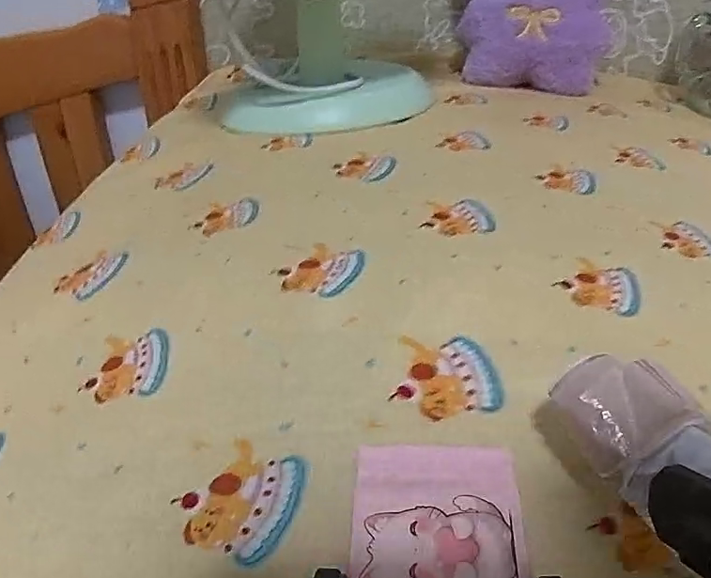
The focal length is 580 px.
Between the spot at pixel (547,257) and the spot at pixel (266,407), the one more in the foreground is the spot at pixel (266,407).
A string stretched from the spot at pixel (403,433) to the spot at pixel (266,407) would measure 45 millimetres.
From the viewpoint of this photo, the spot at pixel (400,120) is 421 millimetres away.
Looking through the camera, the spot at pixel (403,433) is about 167 millimetres away.
